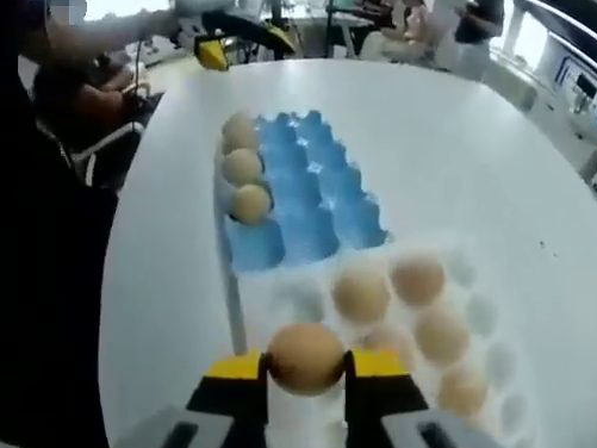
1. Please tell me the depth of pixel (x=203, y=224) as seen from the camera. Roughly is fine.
Depth: 25 cm.
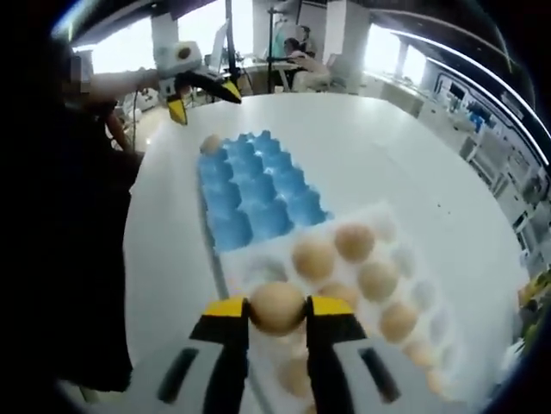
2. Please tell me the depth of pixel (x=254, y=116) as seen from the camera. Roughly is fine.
Depth: 38 cm.
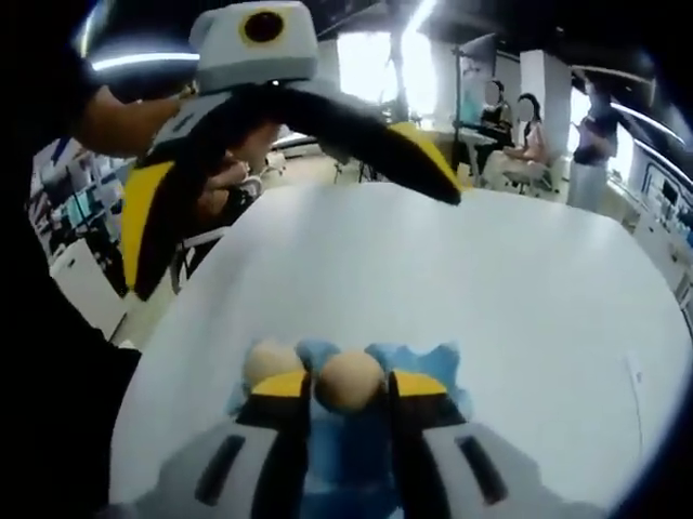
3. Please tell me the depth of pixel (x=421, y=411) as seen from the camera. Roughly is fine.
Depth: 7 cm.
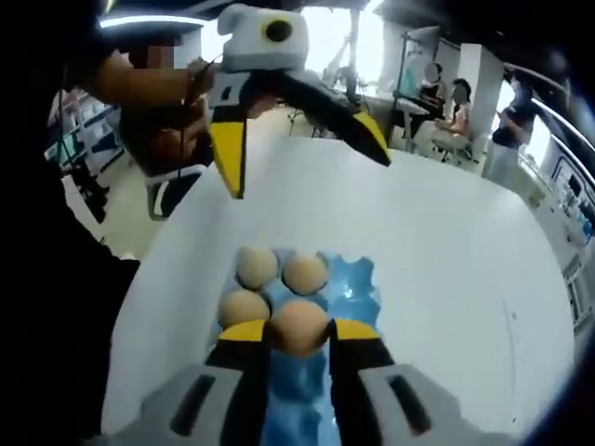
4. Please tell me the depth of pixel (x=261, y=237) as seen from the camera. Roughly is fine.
Depth: 25 cm.
